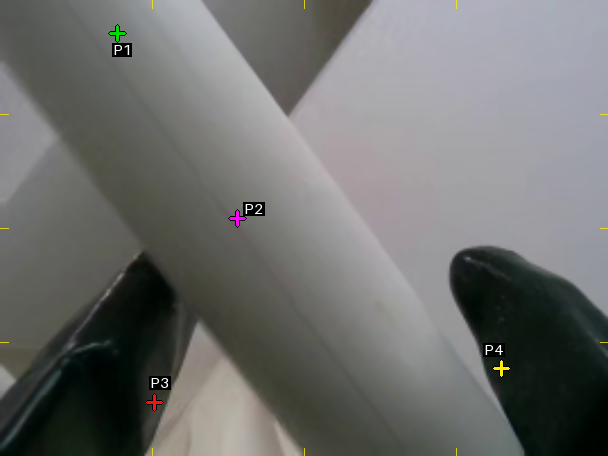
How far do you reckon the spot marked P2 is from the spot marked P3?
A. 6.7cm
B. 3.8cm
B
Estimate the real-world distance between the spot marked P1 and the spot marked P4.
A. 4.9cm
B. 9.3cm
B
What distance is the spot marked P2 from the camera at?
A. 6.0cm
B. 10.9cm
A
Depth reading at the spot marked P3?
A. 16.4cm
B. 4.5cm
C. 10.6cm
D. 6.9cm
D
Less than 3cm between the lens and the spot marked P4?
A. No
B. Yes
A
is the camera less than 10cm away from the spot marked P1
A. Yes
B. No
A
